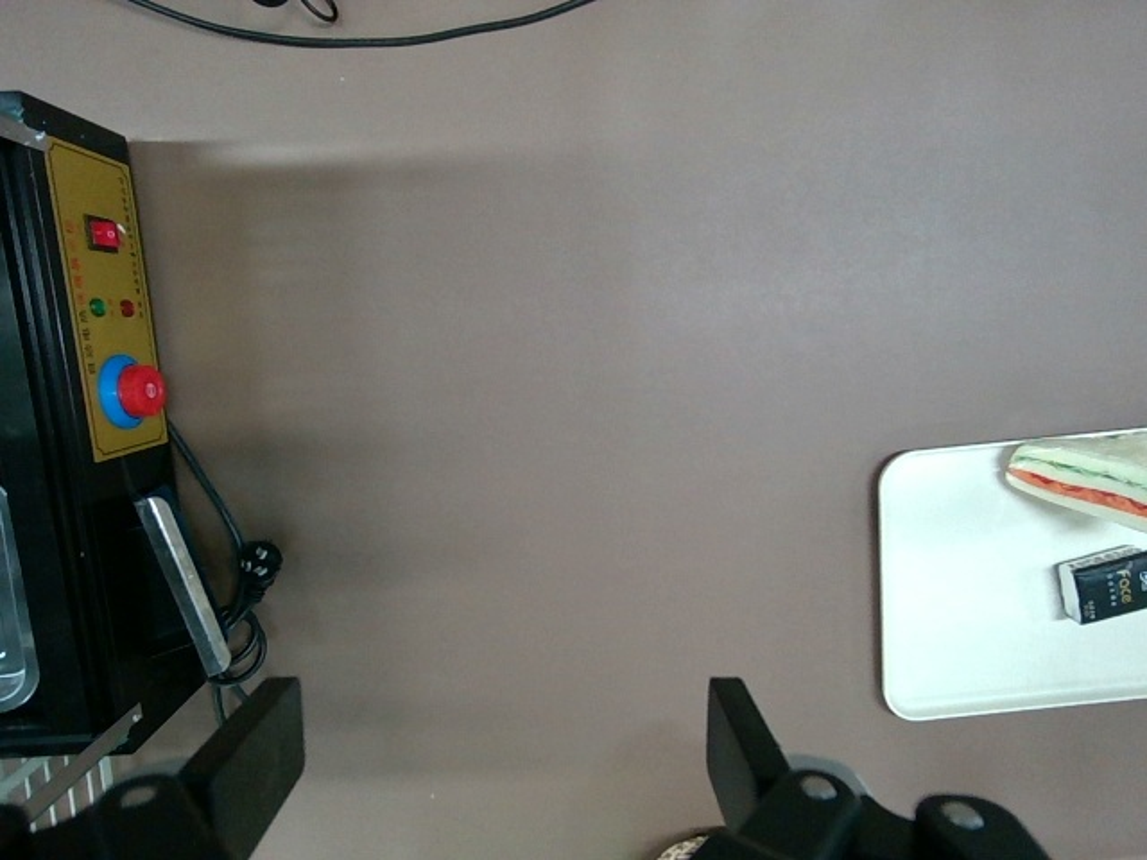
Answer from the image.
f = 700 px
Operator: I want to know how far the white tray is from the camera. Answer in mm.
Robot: 635
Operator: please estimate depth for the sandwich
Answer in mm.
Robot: 540
